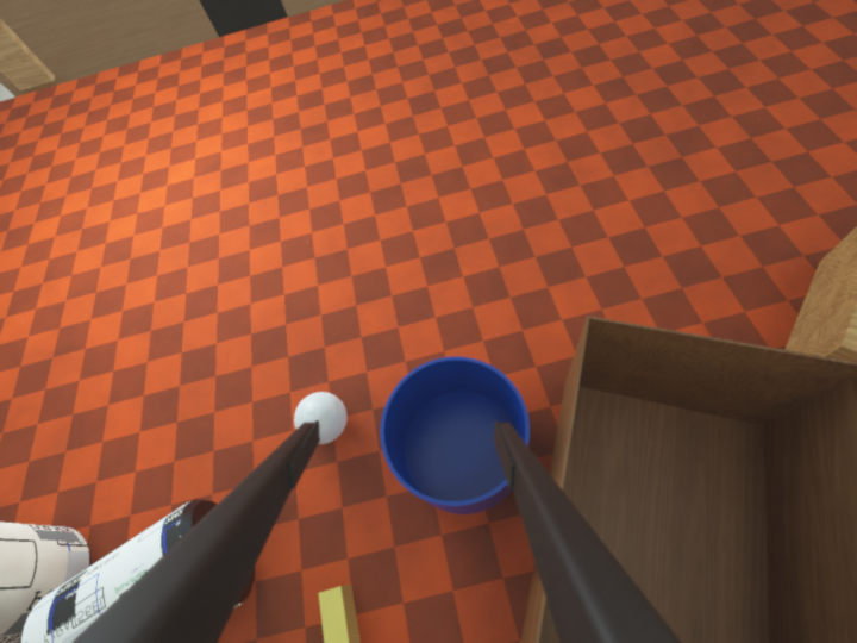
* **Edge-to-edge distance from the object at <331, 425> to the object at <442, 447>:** 4.4cm
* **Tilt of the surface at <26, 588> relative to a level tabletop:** 90 deg
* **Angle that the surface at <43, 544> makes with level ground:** 90 deg
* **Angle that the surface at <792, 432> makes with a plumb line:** 0 deg
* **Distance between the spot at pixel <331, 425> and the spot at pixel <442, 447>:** 8.5cm
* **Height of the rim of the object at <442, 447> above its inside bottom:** 6.1cm
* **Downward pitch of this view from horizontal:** 61 deg
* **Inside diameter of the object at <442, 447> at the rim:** 9.0cm
